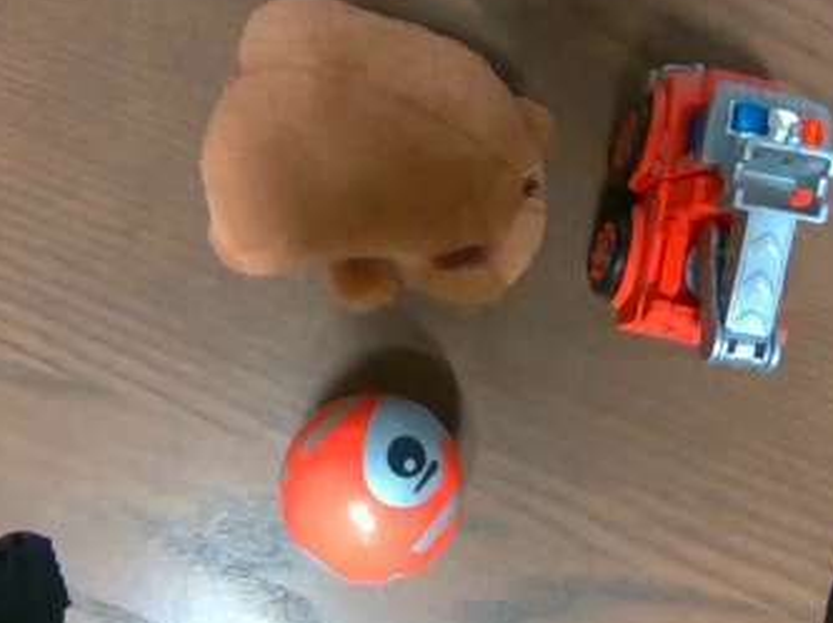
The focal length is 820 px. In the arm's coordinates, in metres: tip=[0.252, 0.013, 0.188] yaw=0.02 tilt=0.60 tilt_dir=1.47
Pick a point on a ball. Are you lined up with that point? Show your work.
Ball: at (368, 486)
Spot straight below the gripper: (386, 474)
Error right in the picture ≈ -0.004 m
Error up in the picture ≈ -0.003 m
Picture right, in the arm's axes = (cos(yaw), sin(yaw)) = (cos(0.02), sin(0.02)) = (1.000, 0.020)
Picture up, in the arm's axes = (-sin(yaw), cos(yaw)) = (-0.020, 1.000)
Move = error right * picture right + error up * picture up = -0.004 * (1.000, 0.020) + (-0.003) * (-0.020, 1.000) = (-0.004, -0.003) m
New position = tip + move = (0.252, 0.013) + (-0.004, -0.003) = (0.248, 0.010) m
Length of the move = sqrt((-0.004)^2 + (-0.003)^2) = 0.005 m
Lined up (within 0.02 m)? 0.005 < 0.02, so yes
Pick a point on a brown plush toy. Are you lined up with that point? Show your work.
Brown plush toy: at (373, 141)
Spot straight below the gripper: (386, 474)
Error right in the picture ≈ -0.006 m
Error up in the picture ≈ 0.089 m
Picture right, in the arm's axes = (cos(yaw), sin(yaw)) = (cos(0.02), sin(0.02)) = (1.000, 0.020)
Picture up, in the arm's axes = (-sin(yaw), cos(yaw)) = (-0.020, 1.000)
Move = error right * picture right + error up * picture up = -0.006 * (1.000, 0.020) + 0.089 * (-0.020, 1.000) = (-0.008, 0.089) m
New position = tip + move = (0.252, 0.013) + (-0.008, 0.089) = (0.244, 0.102) m
Length of the move = sqrt((-0.008)^2 + 0.089^2) = 0.089 m
Lined up (within 0.02 m)? 0.089 >= 0.02, so no
